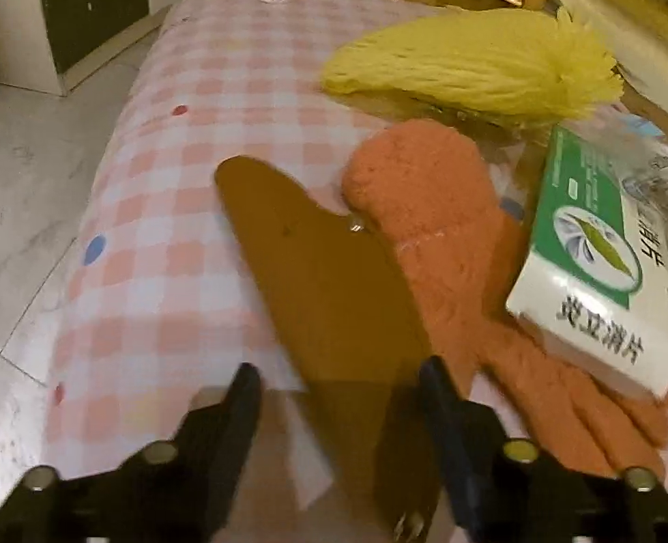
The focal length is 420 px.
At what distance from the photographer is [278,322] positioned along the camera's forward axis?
0.457 feet

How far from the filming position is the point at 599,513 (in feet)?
0.195

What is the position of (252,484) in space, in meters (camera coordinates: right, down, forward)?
(-0.024, 0.064, 0.113)

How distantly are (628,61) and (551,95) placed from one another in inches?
49.57

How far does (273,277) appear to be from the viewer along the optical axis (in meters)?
0.143

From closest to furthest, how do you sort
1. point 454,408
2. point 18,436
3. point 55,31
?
1. point 454,408
2. point 18,436
3. point 55,31

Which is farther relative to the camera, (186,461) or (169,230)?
(169,230)

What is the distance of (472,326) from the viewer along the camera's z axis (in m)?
0.146

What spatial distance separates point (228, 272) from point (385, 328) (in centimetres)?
6.1

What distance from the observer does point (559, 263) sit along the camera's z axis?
0.134 m

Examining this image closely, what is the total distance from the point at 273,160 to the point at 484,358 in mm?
126

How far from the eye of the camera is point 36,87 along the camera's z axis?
810 mm

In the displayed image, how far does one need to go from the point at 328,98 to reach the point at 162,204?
11.4cm

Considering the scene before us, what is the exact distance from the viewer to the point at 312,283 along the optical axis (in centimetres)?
14.0

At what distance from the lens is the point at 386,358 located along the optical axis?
0.132 meters

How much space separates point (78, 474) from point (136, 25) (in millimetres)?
1233

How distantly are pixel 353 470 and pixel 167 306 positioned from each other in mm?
84

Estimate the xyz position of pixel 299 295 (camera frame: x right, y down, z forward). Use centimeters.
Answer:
(-1.1, 0.8, 13.9)

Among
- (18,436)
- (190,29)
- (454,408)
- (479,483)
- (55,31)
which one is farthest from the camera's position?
(55,31)

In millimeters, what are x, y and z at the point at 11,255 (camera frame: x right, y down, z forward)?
(-569, -28, 583)

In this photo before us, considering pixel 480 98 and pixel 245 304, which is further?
pixel 480 98

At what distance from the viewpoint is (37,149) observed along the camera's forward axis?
72.1 centimetres

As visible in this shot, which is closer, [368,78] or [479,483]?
[479,483]
